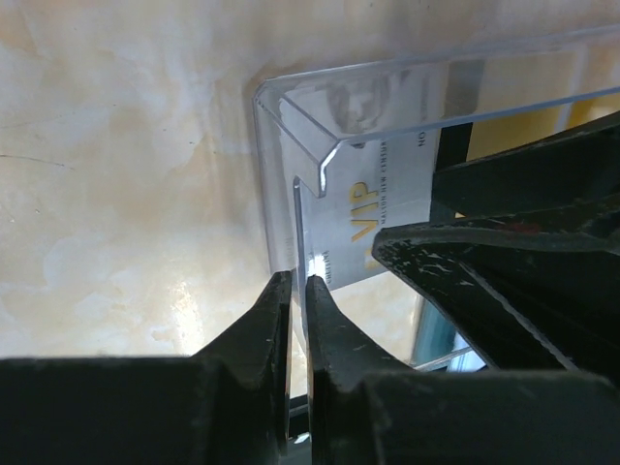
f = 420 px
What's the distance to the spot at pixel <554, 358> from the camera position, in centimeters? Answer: 11.5 centimeters.
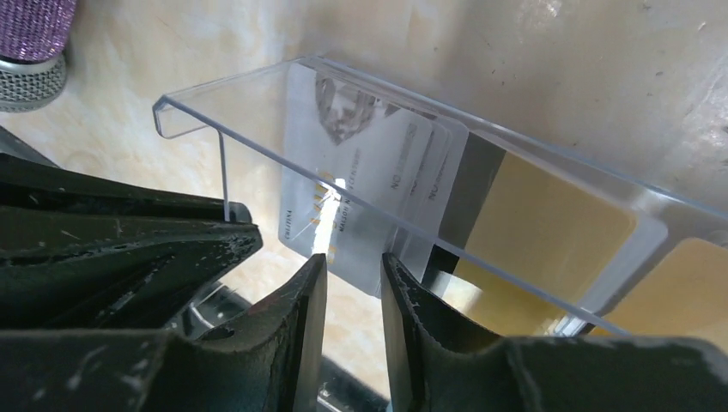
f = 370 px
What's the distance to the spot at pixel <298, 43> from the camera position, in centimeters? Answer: 13.5 centimeters.
